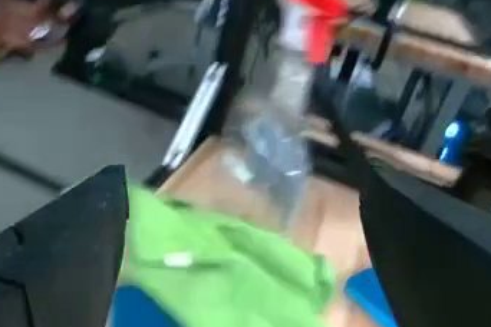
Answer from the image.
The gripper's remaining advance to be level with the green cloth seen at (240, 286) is 239 mm.
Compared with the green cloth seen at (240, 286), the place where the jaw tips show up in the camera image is higher.
